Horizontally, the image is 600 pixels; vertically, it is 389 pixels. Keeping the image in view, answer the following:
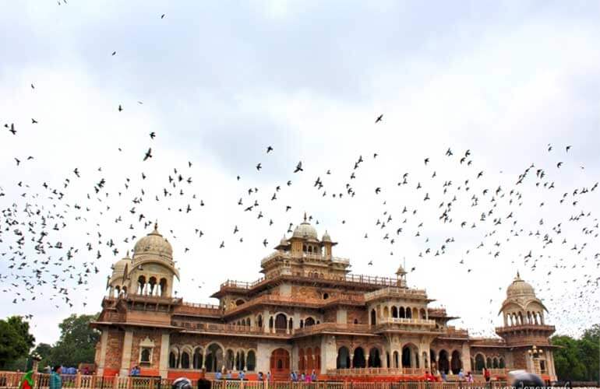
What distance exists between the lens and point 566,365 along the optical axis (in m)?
60.5

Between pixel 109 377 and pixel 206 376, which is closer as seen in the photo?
pixel 109 377

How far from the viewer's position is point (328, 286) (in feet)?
163

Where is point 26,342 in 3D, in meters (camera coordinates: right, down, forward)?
(-25.30, 13.75, 49.75)

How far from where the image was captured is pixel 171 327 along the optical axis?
37938 millimetres

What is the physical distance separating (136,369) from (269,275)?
19.1 metres

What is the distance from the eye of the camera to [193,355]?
136 feet

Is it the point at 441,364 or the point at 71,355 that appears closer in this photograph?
the point at 441,364

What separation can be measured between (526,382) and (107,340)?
35.3m

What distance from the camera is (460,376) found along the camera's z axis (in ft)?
123

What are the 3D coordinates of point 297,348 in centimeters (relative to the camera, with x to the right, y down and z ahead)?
(-23, 1290, 4478)

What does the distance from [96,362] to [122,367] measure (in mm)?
3231

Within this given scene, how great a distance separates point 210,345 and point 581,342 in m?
49.6

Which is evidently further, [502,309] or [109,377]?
[502,309]

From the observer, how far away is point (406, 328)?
1639 inches

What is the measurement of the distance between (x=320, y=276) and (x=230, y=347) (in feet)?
38.6

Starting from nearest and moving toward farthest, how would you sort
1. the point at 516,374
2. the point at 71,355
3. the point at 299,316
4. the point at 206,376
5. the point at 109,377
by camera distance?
the point at 516,374
the point at 109,377
the point at 206,376
the point at 299,316
the point at 71,355

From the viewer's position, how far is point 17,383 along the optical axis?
2428 cm

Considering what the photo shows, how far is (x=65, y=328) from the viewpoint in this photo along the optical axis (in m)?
73.6

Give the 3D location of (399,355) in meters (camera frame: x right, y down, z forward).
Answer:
(7.58, 12.33, 40.97)

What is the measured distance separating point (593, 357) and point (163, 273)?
55.0 m

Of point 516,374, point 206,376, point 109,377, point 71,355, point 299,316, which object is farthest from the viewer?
point 71,355

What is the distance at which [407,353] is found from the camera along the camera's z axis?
146 ft
